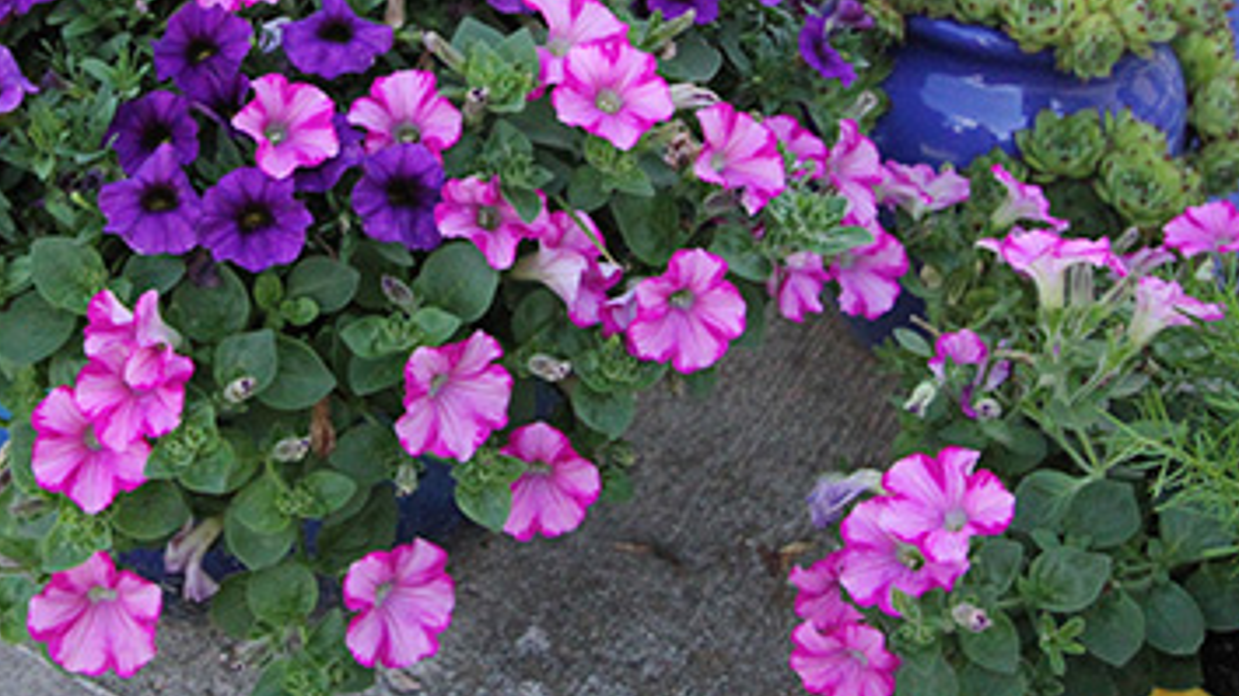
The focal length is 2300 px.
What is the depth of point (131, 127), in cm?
112.4
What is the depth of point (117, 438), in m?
1.059
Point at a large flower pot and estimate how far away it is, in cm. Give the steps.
Location: (1006, 92)
Edge pixels: (887, 96), (1184, 89)
Apparent span = √((1184 - 887)² + (96 - 89)²) = 297 px
Physical span ≈ 18.5 cm
Depth = focal length × physical span / apparent span = 2300 × 18.5 / 297 = 143.3 cm
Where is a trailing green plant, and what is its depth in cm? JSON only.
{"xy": [1065, 8], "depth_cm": 138.9}
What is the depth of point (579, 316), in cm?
112.0
